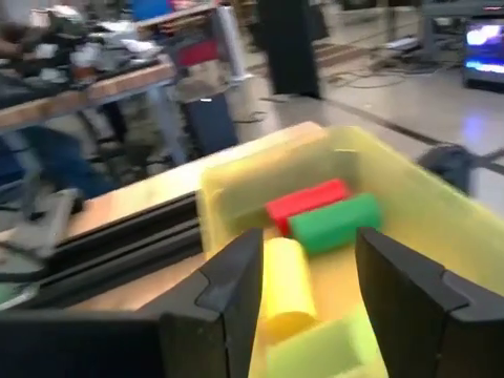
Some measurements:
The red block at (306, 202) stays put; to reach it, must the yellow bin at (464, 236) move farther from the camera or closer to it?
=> farther
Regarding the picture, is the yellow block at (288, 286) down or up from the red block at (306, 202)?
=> down
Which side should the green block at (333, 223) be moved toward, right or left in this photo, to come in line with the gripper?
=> left
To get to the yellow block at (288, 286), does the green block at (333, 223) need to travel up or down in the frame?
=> down
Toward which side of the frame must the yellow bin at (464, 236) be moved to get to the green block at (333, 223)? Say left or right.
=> left
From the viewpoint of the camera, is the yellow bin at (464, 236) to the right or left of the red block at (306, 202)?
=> right
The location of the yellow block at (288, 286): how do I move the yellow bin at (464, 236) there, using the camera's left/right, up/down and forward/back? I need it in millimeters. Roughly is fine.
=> left by 85 mm, then down by 31 mm, then forward by 25 mm
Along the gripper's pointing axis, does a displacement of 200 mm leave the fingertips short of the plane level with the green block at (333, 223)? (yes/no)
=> no
